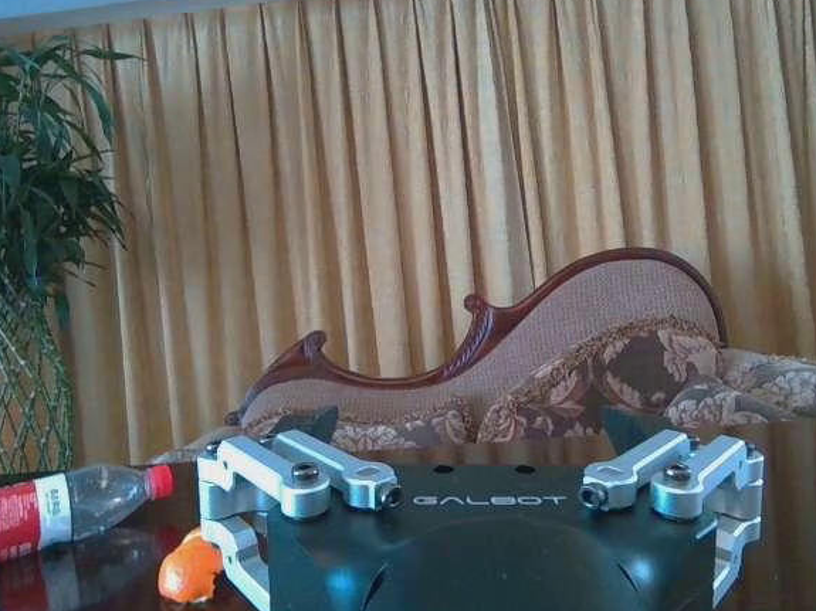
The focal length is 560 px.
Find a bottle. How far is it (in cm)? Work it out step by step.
Position in the image: (60, 508)
Edges: (72, 471), (88, 535)
Size in pixels = sqrt((88 - 72)^2 + (535 - 471)^2) = 66 px
Real size: about 6.0 cm
Depth = focal length * real size / size in pixels = 560 * 6.0 / 66 = 50.9 cm
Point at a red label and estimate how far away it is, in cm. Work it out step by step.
Position in the image: (19, 494)
Edges: (18, 485), (18, 555)
Size in pixels = 555 - 485 = 70 px
Real size: about 5.8 cm
Depth = focal length * real size / size in pixels = 560 * 5.8 / 70 = 46.4 cm
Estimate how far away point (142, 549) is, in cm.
47.6
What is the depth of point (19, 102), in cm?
191.3
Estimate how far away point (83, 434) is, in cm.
247.7
